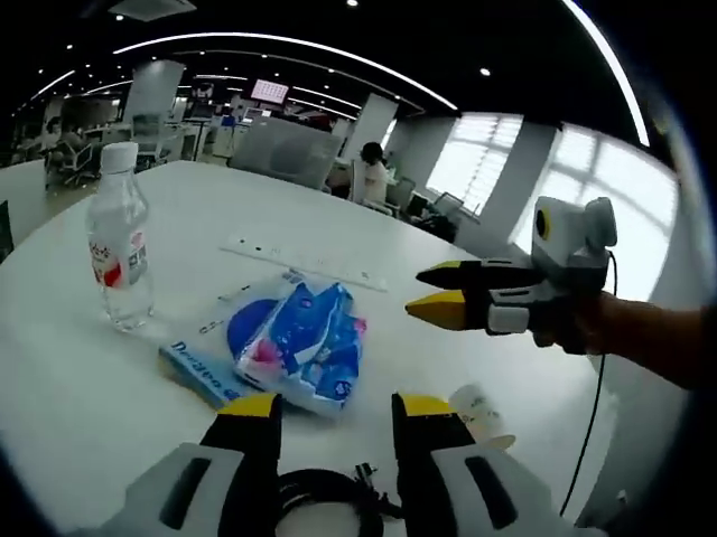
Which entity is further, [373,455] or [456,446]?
[373,455]

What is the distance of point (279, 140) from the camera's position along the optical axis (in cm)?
90.1

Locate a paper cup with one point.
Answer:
[483,414]

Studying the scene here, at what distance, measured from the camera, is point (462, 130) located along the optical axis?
3.279m

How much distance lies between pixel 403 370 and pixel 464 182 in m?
3.841

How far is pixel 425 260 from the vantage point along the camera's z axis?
0.565 m

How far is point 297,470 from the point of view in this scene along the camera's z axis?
0.136 meters

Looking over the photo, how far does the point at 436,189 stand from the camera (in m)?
3.879

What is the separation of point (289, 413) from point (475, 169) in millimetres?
3911

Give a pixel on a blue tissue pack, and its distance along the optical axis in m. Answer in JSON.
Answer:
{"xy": [314, 347], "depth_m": 0.224}

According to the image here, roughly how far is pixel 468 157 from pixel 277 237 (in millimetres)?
3945

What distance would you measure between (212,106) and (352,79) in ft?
10.651

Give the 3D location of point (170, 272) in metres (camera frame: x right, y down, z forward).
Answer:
(-0.241, -0.016, 0.254)

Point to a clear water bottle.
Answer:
(118, 241)

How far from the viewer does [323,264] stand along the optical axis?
39.3cm

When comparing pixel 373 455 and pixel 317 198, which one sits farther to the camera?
pixel 317 198

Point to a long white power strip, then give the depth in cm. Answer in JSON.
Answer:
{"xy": [303, 261], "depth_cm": 38.1}

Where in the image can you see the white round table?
(67,392)

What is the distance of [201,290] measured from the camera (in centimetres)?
25.4

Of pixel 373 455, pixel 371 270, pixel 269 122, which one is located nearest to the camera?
pixel 373 455

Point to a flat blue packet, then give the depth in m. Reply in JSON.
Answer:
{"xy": [202, 371], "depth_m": 0.172}

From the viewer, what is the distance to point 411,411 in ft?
0.284

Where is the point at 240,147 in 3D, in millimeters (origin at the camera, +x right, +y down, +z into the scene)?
(-517, -646, 897)
